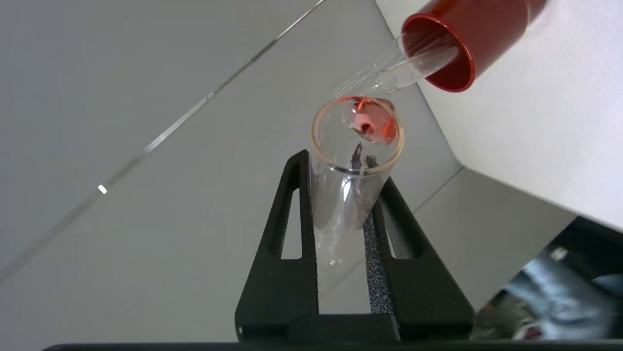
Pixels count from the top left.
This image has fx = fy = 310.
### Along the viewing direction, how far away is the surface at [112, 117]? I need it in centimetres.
Depth: 41.0 centimetres.

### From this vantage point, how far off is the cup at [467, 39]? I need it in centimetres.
The camera is 24.7 centimetres from the cup at [467, 39].

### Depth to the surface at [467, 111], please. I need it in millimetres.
476 millimetres, roughly.

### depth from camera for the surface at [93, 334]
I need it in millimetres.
512 millimetres, roughly.

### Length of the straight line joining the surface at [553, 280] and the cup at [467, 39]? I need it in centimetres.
About 80.5 centimetres apart.

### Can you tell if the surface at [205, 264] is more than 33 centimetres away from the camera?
yes

